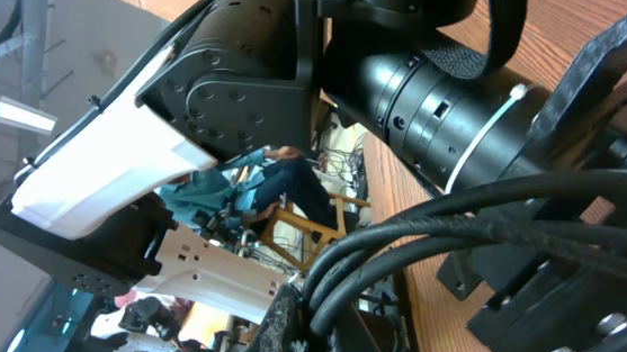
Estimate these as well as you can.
Need the closer of pixel x=72, y=189 and pixel x=347, y=348 to the camera.
pixel x=347, y=348
Answer this for the image: pixel x=217, y=226 closer to the camera than pixel x=137, y=202?
no
For this image, determine the depth of pixel x=15, y=192. Roughly is fine.
around 11 inches
Estimate depth: pixel x=215, y=217. Roughly is fine.
around 66 inches
distance from camera to pixel x=28, y=24? Roughly is fine.
around 143 inches
